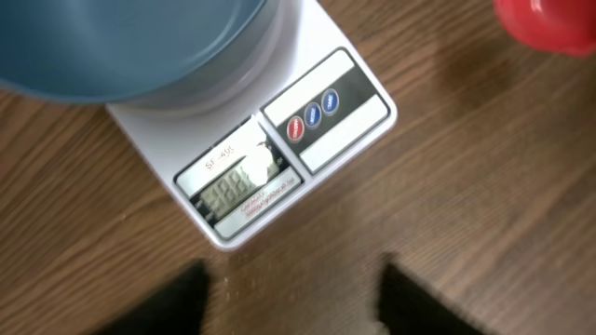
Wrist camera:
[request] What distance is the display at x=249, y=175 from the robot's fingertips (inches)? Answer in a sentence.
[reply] The distance from the fingertips to the display at x=249, y=175 is 4.3 in.
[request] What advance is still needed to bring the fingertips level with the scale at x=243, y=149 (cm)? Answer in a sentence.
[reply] Only counting the approach direction, the scale at x=243, y=149 is forward of the fingertip plane by 11.0 cm.
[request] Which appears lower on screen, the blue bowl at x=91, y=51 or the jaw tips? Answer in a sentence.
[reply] In the picture, the jaw tips appear lower than the blue bowl at x=91, y=51.
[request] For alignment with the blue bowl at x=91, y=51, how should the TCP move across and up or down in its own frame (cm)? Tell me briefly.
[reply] Move 12.2 cm left and 5.6 cm up.
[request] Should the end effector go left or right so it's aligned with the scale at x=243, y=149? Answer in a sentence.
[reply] To reach the scale at x=243, y=149, the hand has to go left.
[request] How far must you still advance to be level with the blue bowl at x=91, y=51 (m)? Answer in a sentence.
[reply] Along the tool axis, the blue bowl at x=91, y=51 sits beyond the tool tip by 0.119 m.
